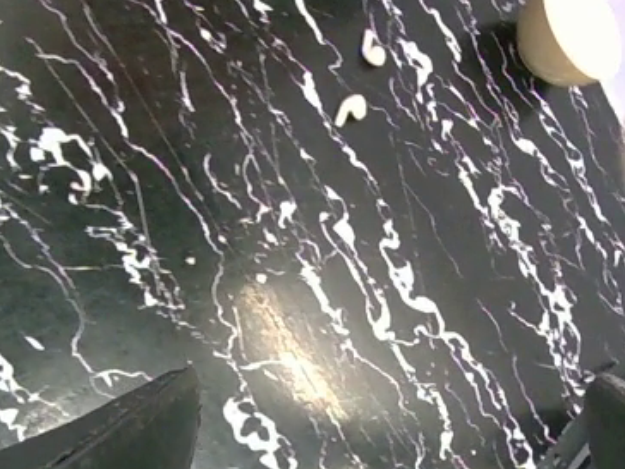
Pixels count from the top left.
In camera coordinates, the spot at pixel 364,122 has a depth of 0.541 m.
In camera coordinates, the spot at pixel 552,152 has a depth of 0.662 m.
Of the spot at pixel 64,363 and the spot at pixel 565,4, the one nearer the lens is the spot at pixel 64,363.
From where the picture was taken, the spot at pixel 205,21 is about 0.490 m away.
